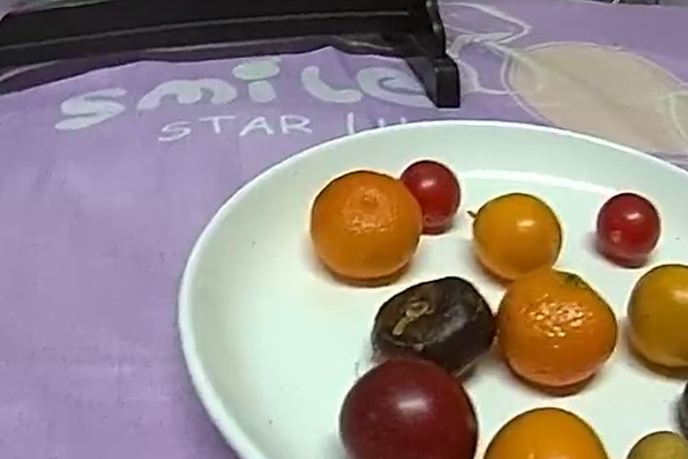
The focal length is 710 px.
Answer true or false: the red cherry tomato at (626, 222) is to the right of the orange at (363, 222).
True.

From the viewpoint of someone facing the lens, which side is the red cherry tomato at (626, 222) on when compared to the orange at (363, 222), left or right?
Left.

